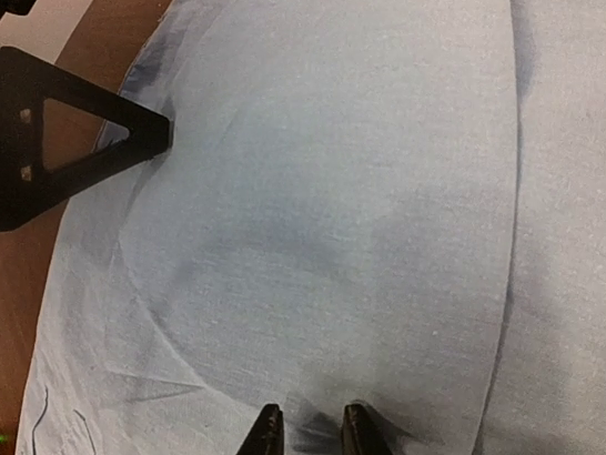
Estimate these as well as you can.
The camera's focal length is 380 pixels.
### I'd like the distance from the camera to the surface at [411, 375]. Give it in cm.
It's roughly 8.3cm from the lens.

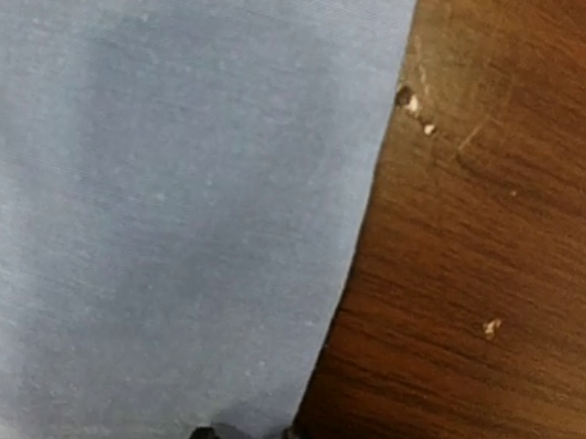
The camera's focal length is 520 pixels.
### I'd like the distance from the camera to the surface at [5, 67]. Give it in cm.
It's roughly 7.9cm from the lens.

